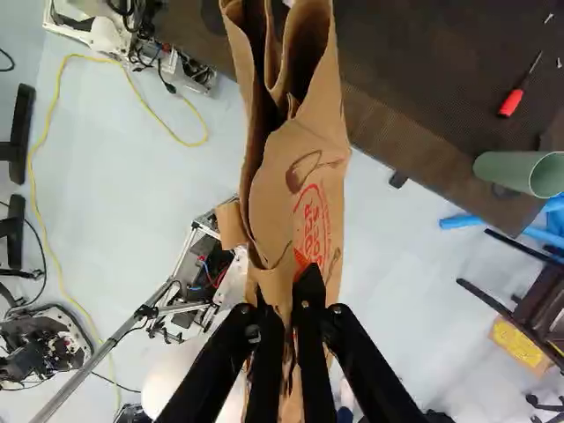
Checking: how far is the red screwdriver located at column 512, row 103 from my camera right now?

It's roughly 47.1 centimeters from the lens.

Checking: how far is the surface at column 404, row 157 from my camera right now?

It's roughly 54.2 centimeters from the lens.

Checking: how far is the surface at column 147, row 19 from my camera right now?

It's roughly 65.8 centimeters from the lens.

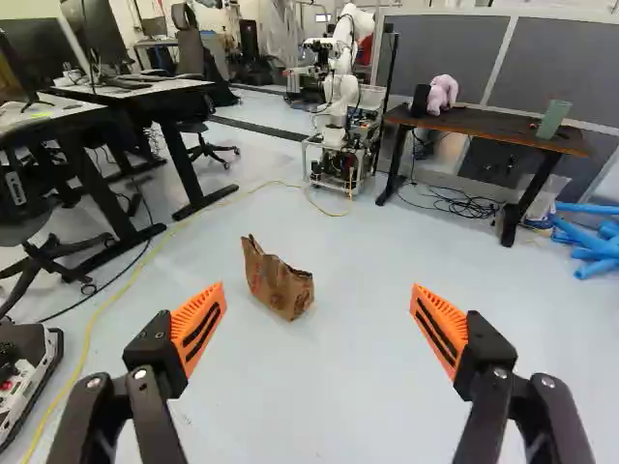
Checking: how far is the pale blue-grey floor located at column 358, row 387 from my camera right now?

It's roughly 87.8 centimeters from the lens.

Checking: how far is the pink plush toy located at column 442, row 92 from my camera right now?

It's roughly 145.0 centimeters from the lens.

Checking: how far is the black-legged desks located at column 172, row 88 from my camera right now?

It's roughly 116.5 centimeters from the lens.

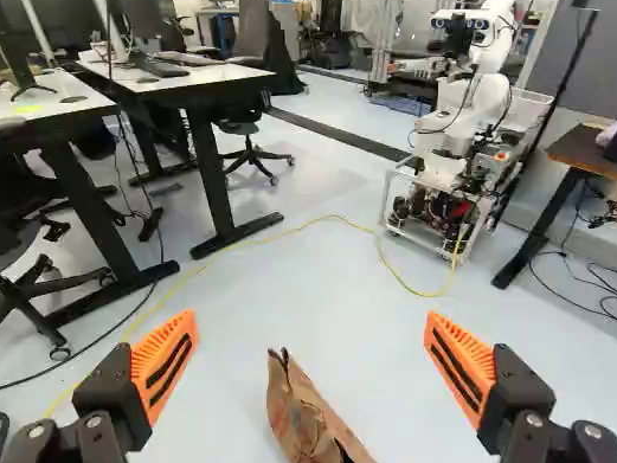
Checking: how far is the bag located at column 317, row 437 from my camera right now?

It's roughly 59.6 centimeters from the lens.

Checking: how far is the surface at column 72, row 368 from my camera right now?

It's roughly 99.0 centimeters from the lens.

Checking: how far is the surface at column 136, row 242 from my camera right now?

It's roughly 160.5 centimeters from the lens.

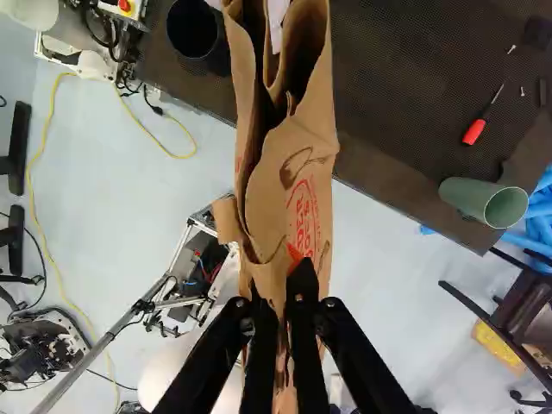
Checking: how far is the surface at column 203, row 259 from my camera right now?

It's roughly 83.4 centimeters from the lens.

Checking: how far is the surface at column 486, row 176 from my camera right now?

It's roughly 54.4 centimeters from the lens.

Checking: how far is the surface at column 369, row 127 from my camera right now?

It's roughly 52.3 centimeters from the lens.

